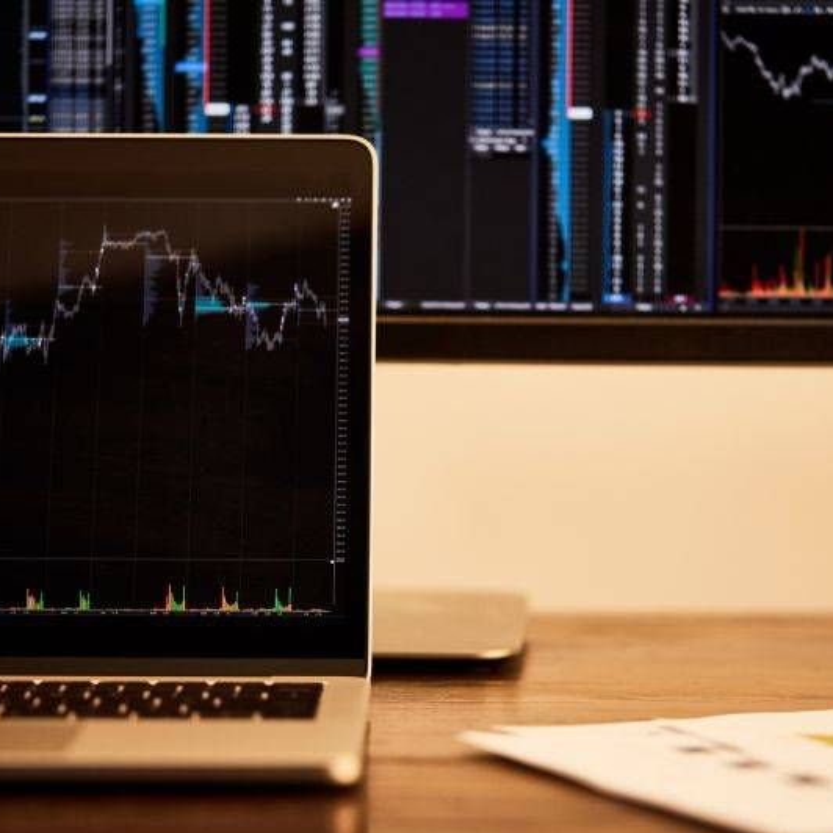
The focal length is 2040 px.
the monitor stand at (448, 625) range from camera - 1.086 m
